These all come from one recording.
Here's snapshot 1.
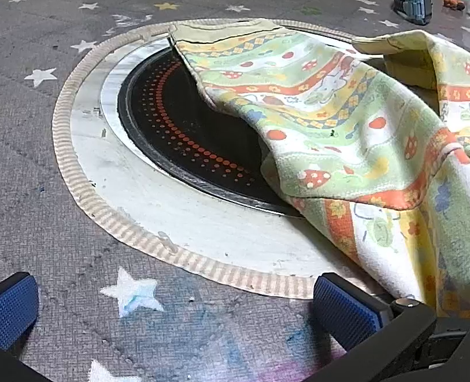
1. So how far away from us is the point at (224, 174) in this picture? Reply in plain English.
Close to 22.7 cm.
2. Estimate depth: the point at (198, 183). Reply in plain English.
About 21.9 cm.
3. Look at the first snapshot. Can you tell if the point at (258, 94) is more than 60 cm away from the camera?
No
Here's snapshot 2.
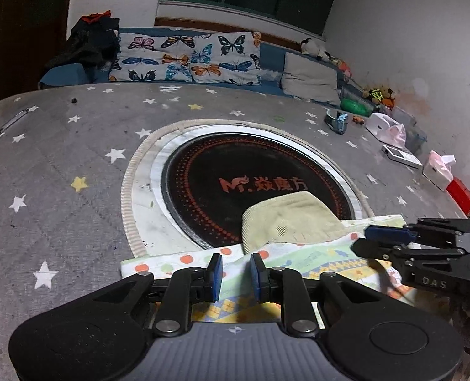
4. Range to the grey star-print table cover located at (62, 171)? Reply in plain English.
It's roughly 21.3 cm from the lens.
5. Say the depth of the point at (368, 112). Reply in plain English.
The depth is 181.0 cm.
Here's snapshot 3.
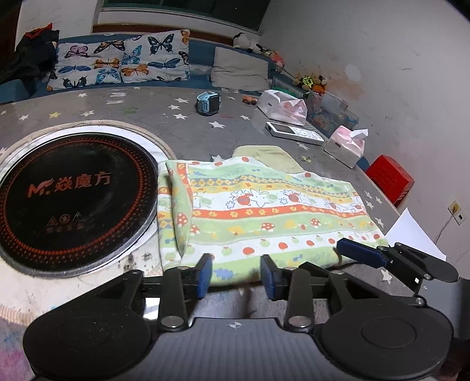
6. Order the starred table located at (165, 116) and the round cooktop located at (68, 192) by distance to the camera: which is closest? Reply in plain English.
The closer one is the round cooktop.
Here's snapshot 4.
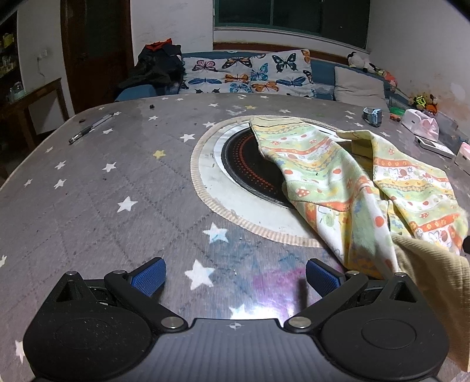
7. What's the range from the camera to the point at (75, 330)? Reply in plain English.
Depth: 4.4 cm.
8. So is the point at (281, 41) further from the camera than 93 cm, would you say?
Yes
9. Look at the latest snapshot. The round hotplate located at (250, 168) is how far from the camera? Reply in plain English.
Roughly 28.5 cm from the viewpoint.
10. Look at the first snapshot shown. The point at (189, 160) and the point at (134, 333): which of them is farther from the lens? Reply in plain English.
The point at (189, 160) is the farther one.
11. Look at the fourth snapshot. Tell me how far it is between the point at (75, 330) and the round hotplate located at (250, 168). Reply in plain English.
Estimated: 26.5 cm.
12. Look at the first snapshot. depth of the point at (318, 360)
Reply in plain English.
It's roughly 14.5 cm from the lens.
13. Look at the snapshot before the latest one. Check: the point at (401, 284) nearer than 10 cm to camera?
No
